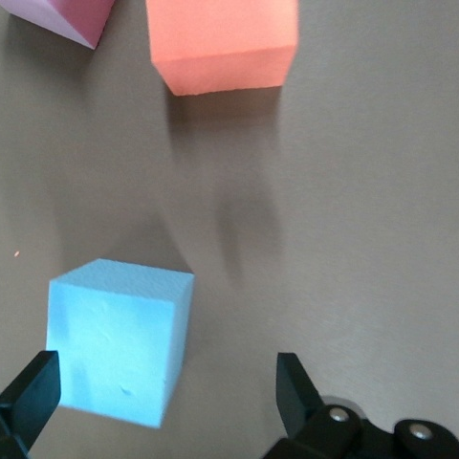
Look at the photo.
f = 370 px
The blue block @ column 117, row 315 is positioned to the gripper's left.
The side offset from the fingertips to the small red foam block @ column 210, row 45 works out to 2 centimeters to the right.
